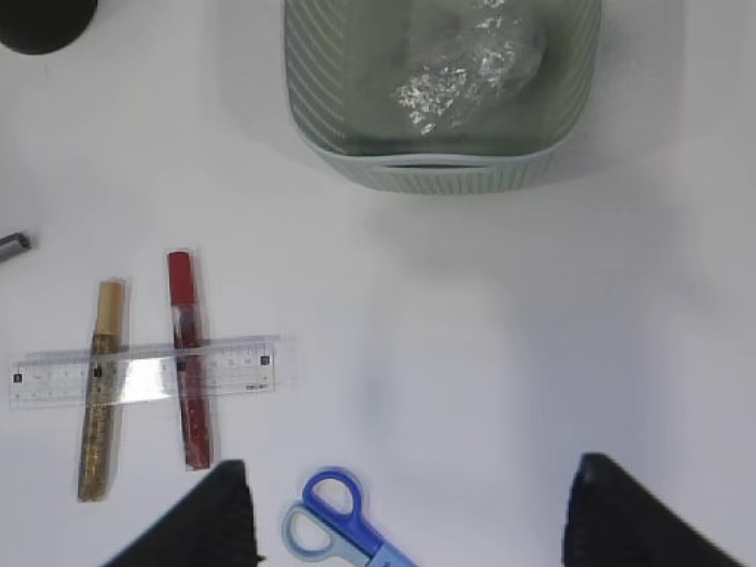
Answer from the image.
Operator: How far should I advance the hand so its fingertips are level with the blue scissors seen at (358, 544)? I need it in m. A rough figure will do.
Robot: 0.22 m
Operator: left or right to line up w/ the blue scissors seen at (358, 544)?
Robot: left
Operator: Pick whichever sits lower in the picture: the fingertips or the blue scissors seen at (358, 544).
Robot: the blue scissors seen at (358, 544)
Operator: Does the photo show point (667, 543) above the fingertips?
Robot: no
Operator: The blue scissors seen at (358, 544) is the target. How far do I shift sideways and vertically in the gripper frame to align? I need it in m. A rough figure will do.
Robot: 0.02 m left / 0.21 m down
